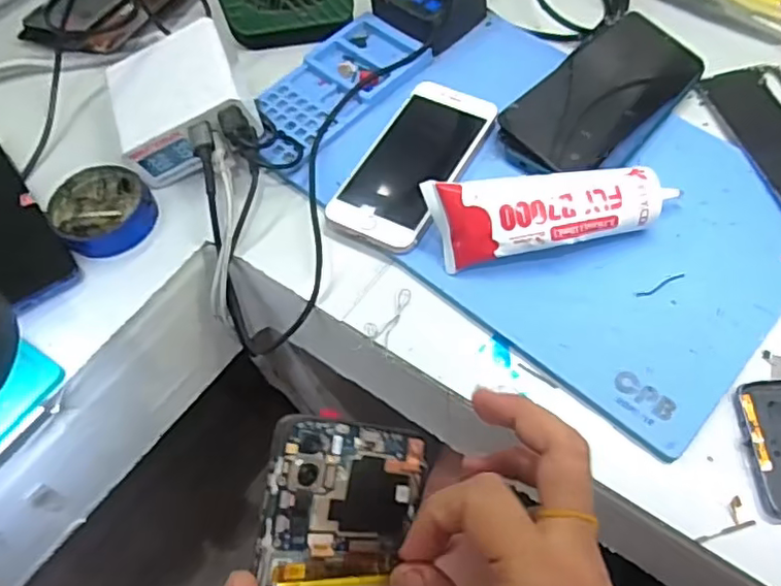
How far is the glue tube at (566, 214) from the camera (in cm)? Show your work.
Edges: (442, 247), (681, 192)
Physical size ≈ 15.2 cm
Size in the image = √((681 - 442)² + (247 - 192)²) = 245 px
Focal length ≈ 620 px
Distance from the camera = focal length · physical size / size in the image = 620 · 15.2 / 245 = 38.5 cm
